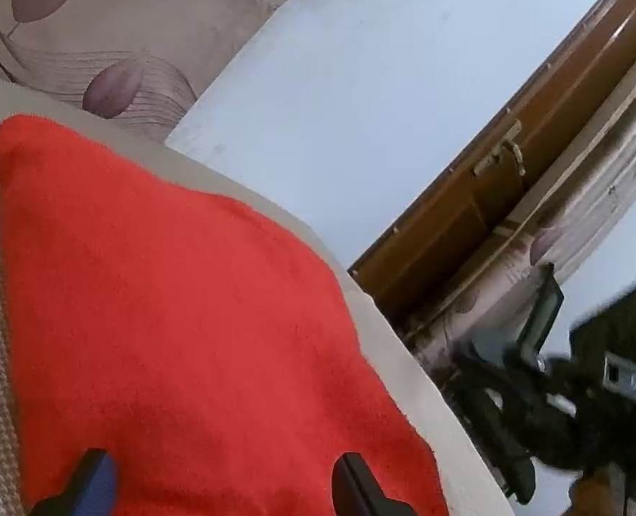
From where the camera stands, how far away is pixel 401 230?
0.98 metres

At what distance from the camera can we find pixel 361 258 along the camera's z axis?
0.97 metres

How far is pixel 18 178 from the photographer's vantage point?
0.548ft

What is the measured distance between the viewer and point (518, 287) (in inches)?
46.57

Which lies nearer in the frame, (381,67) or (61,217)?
(61,217)

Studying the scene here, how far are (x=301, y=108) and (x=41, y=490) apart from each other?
0.58 meters

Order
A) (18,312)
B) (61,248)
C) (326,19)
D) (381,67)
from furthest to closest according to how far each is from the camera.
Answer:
(381,67)
(326,19)
(61,248)
(18,312)

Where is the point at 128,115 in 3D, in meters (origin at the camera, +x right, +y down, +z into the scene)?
(-0.211, -0.176, 0.462)

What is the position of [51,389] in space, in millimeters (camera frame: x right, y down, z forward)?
(-85, 40, 116)

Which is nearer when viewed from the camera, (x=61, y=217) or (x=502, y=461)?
(x=61, y=217)

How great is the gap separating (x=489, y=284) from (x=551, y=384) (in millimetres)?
1005

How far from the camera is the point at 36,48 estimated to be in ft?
1.09

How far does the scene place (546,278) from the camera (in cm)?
124.0

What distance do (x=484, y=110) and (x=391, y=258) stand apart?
414 mm

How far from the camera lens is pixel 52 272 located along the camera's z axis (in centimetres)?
14.3

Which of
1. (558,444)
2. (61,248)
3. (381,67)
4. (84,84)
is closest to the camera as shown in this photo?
(61,248)

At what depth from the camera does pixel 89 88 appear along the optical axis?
0.41 metres

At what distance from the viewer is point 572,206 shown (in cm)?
107.3

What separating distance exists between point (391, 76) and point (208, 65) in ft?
1.00

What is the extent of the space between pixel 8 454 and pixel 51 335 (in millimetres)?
45

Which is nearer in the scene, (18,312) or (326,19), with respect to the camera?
(18,312)

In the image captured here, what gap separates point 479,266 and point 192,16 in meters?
0.98

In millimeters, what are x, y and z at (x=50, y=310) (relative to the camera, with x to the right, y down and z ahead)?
(-94, 16, 133)
